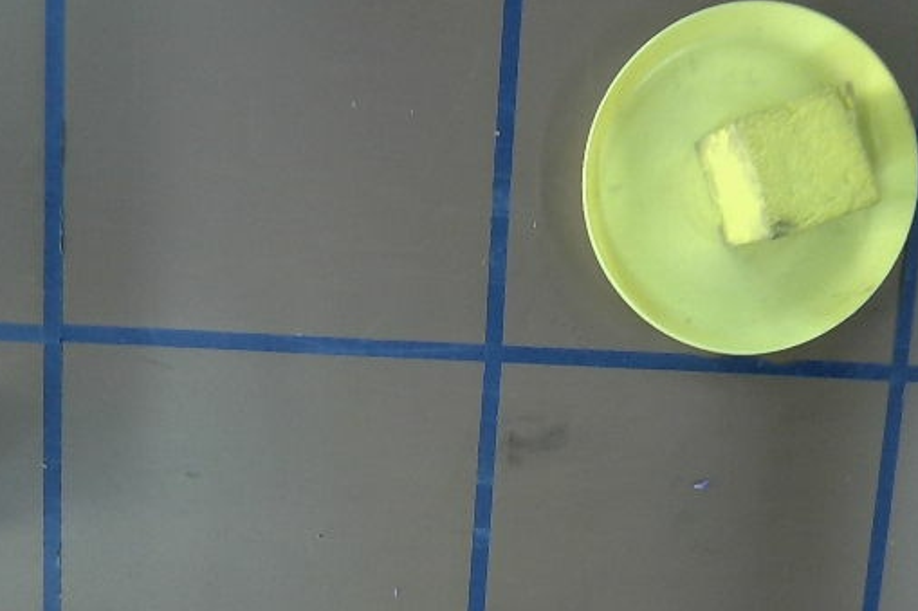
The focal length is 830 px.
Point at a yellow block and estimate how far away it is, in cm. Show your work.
Location: (787, 166)
Edge pixels: (768, 108), (805, 227)
Size in pixels = sqrt((805 - 768)**2 + (227 - 108)**2) = 125 px
Actual size ~ 6.0 cm
Depth = focal length * actual size / size in pixels = 830 * 6.0 / 125 = 39.8 cm
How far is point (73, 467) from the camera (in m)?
0.467
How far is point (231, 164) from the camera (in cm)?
45.0
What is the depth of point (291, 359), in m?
0.465
